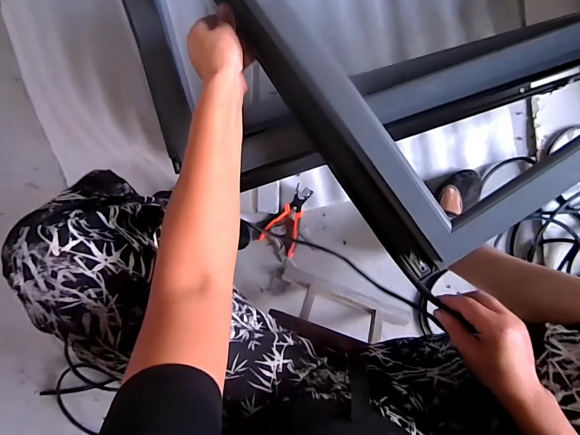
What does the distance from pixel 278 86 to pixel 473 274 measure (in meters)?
0.453

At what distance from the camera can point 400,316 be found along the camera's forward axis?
82.3cm

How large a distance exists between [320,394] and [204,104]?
1.209 feet

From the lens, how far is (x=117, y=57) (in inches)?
29.37

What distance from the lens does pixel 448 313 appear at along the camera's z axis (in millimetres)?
414

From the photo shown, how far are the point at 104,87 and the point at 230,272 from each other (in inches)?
24.15

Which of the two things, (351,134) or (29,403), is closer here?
(351,134)

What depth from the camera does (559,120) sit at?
0.730m

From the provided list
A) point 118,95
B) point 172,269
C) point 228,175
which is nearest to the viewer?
point 172,269

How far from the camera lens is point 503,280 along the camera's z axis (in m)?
0.538

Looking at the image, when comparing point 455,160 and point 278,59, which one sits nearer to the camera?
point 278,59

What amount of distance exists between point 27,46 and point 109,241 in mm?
695

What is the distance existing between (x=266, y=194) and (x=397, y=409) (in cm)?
47.7

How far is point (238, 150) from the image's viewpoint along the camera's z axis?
0.390 meters

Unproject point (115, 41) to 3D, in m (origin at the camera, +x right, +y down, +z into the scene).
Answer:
(-0.386, -0.390, 0.749)

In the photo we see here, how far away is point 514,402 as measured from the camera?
357mm

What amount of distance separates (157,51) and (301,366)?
0.479 metres

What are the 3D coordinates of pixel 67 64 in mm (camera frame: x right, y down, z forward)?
(-496, -339, 754)

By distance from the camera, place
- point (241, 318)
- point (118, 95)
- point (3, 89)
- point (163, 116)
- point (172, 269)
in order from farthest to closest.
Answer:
point (3, 89)
point (118, 95)
point (163, 116)
point (241, 318)
point (172, 269)

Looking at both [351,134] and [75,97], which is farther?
[75,97]

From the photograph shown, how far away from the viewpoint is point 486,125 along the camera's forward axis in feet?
2.421

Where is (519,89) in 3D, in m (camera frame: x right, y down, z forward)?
(0.324, -0.180, 0.478)

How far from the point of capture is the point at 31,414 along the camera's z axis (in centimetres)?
94.1
